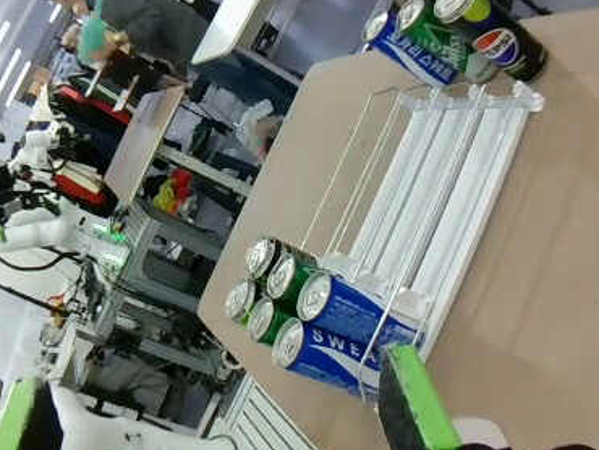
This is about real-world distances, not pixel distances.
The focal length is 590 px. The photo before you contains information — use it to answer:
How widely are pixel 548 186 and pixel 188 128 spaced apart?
3597mm

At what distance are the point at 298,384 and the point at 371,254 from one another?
0.204 metres

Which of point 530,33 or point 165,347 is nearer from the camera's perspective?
point 530,33

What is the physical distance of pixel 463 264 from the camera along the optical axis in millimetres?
606

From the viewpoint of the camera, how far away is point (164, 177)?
12.465ft

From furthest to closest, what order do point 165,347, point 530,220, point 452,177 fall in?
point 165,347 > point 452,177 > point 530,220

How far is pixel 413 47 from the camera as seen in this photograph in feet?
2.382

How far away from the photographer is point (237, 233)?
1199 millimetres

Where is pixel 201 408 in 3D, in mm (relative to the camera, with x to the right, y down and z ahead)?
(-517, 991, 3035)

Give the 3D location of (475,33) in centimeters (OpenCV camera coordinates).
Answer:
(19.0, -20.3, 58.8)

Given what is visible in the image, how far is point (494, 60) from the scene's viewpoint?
0.615m

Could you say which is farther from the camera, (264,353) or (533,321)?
(264,353)

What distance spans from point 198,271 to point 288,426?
2.217 metres

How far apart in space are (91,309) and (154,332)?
14.85 inches

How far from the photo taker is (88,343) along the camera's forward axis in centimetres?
298.6

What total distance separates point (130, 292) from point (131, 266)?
14.87 inches

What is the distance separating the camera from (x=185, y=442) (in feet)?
3.503

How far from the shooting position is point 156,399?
349.9cm

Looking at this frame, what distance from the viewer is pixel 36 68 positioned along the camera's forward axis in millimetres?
5159

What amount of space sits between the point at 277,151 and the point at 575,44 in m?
0.710

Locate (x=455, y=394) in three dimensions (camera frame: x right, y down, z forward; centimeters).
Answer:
(15.4, 16.5, 54.8)

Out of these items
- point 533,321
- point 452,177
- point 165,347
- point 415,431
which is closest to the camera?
point 415,431

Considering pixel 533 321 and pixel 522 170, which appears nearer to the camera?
pixel 533 321
